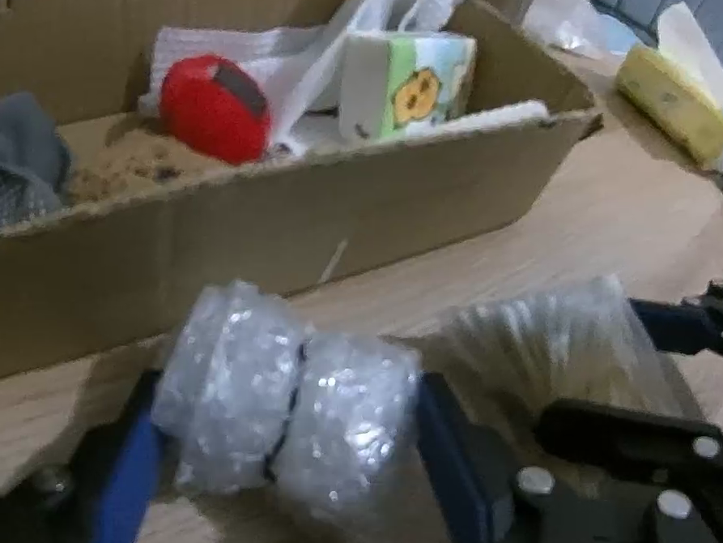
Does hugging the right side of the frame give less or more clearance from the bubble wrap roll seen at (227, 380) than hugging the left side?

more

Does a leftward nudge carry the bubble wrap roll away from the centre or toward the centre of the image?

away from the centre

